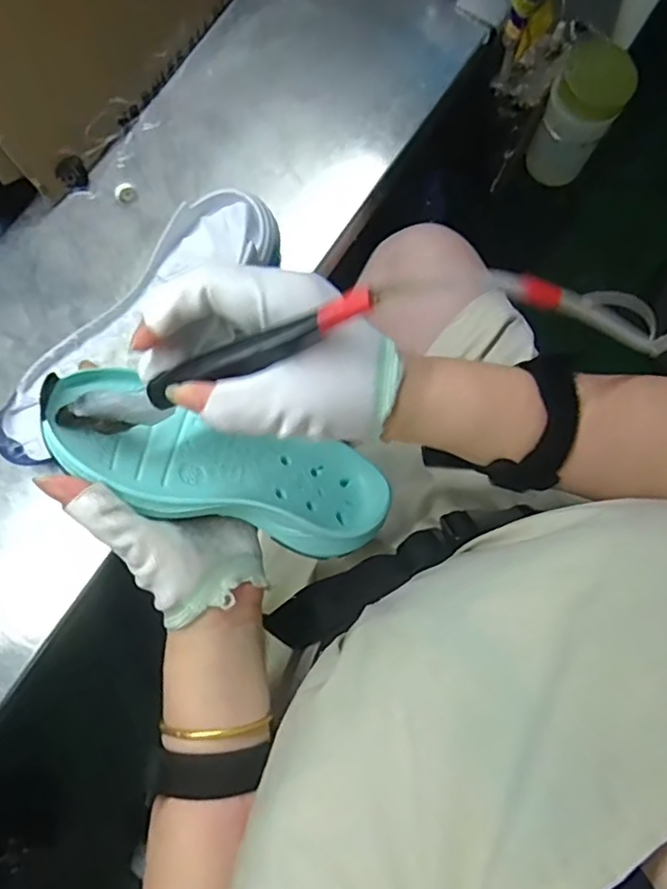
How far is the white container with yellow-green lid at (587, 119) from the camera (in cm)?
64.3
